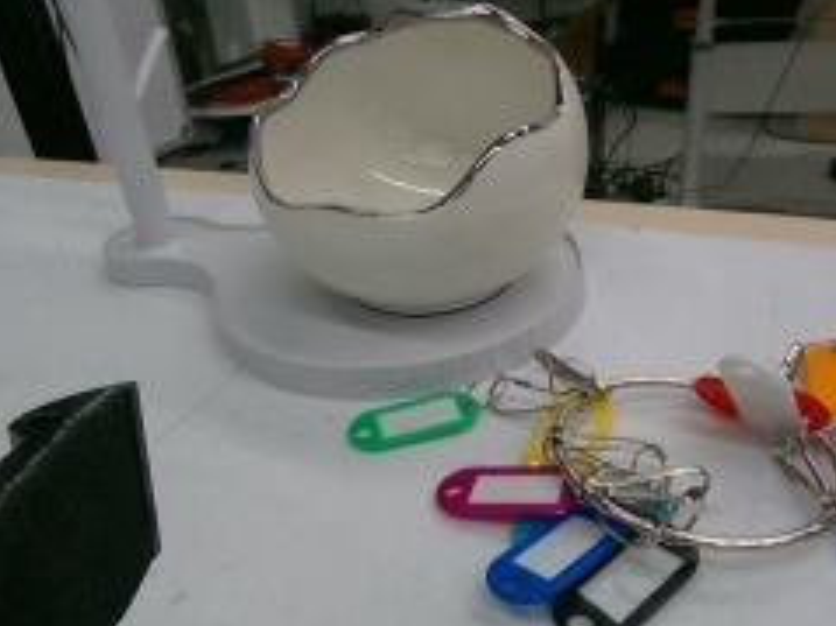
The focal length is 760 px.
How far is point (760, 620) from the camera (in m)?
0.20
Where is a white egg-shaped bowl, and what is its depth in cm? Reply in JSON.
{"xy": [421, 138], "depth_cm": 34.8}
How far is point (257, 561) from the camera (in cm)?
22.7
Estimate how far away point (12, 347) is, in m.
0.35
